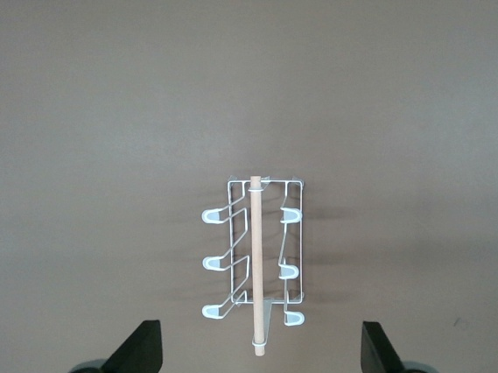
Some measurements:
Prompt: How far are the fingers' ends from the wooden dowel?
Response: 294 millimeters.

